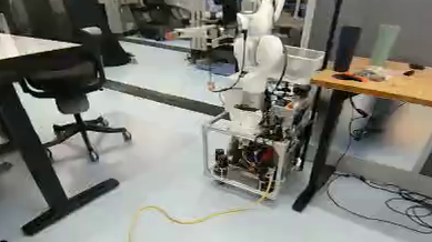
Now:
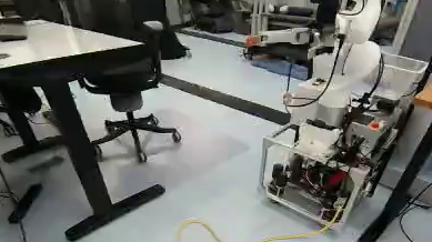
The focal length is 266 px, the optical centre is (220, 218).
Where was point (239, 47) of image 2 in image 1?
[183, 52]
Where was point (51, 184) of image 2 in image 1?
[1, 188]
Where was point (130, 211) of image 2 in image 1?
[86, 203]
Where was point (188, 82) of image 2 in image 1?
[133, 86]
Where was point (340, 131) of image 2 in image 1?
[263, 113]
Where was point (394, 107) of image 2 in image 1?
[308, 91]
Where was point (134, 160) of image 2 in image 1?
[86, 160]
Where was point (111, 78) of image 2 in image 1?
[54, 80]
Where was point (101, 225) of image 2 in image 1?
[58, 219]
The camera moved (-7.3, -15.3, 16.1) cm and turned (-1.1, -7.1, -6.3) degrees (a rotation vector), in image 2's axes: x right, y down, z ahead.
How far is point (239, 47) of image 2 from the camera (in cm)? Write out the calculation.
Same point in image 1: (183, 52)
Lens distortion: small
Corrected for the turn = (183, 52) rotated by (1.1, 7.1, 6.3) degrees = (235, 44)
Disparity in x = 235 - 239 = -4 px, too small to triangulate
Depth by eye: about 487.4 cm
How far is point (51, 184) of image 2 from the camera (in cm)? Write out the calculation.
Same point in image 1: (1, 188)
Lens distortion: small
Corrected for the turn = (1, 188) rotated by (1.1, 7.1, 6.3) degrees = (55, 165)
Disparity in y = 165 - 184 = -19 px
Pixels from centre = 165 - 218 = -53 px
Depth = (focal length * move down - pixels from centre * move ahead) / disparity = (266 * (-15.3) - (-53) * 16.1) / (-19) = (-4069.8 - (-853.3)) / (-19) = -3216.5 / (-19) = 169.3 cm
